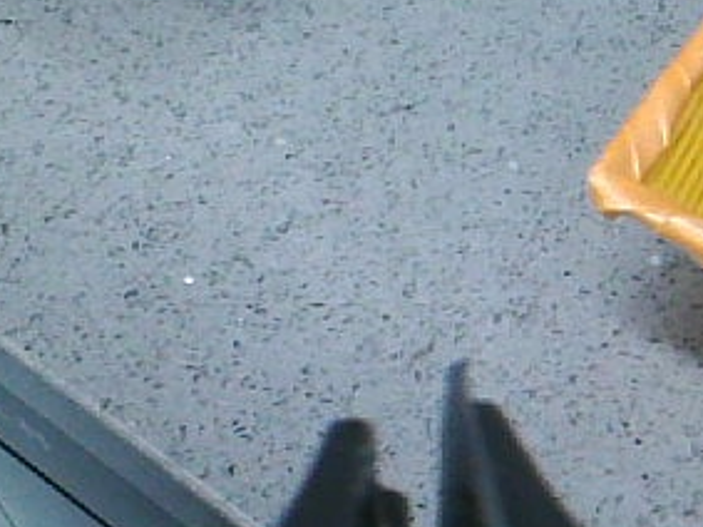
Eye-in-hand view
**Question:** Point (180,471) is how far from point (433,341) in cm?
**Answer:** 8

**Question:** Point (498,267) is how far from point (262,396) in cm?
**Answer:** 8

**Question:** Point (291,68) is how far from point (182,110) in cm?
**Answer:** 4

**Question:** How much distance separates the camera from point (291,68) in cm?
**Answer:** 44

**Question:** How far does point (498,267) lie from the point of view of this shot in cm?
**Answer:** 38

